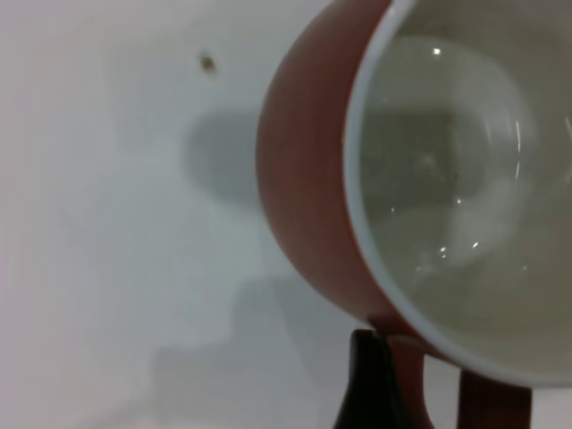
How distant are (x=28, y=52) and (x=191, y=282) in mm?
83

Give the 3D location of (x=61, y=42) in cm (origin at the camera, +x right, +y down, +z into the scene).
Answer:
(-6.3, -5.1, 15.8)

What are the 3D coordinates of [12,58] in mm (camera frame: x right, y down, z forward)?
(-77, -46, 157)

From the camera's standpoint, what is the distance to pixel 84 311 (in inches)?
6.70

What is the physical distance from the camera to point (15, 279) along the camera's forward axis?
16.6 centimetres

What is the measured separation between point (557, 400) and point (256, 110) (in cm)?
14.9

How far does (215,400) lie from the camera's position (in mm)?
180

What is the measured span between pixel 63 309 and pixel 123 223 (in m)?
0.033

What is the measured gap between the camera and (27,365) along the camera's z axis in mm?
170

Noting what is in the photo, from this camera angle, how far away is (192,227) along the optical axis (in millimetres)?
171

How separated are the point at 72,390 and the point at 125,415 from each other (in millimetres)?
18

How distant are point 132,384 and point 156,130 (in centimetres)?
8.1

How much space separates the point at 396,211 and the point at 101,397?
0.112 meters

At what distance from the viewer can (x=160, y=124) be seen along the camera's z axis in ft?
0.541

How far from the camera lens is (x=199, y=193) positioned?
170mm

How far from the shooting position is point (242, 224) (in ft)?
0.567

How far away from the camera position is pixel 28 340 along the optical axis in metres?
0.169

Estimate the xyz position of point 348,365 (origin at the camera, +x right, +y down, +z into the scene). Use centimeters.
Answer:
(2.3, 5.0, 18.5)
